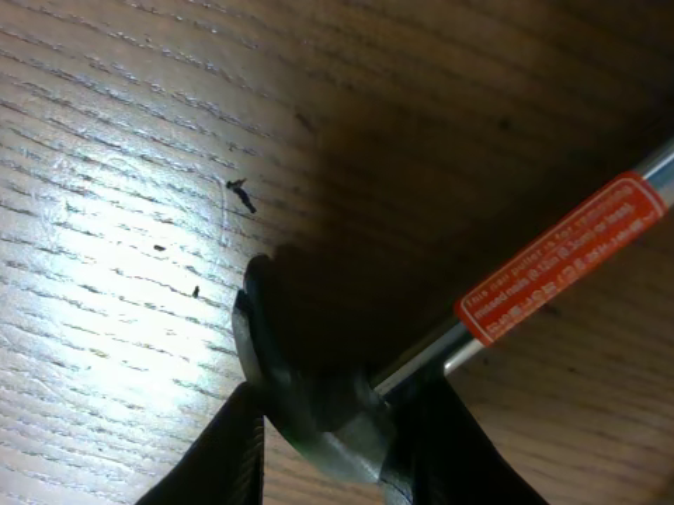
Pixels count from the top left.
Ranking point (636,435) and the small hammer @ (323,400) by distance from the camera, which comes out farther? point (636,435)
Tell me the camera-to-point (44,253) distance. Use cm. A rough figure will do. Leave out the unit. 8
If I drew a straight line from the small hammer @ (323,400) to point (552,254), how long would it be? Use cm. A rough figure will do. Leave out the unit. 4
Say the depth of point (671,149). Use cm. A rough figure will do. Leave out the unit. 7
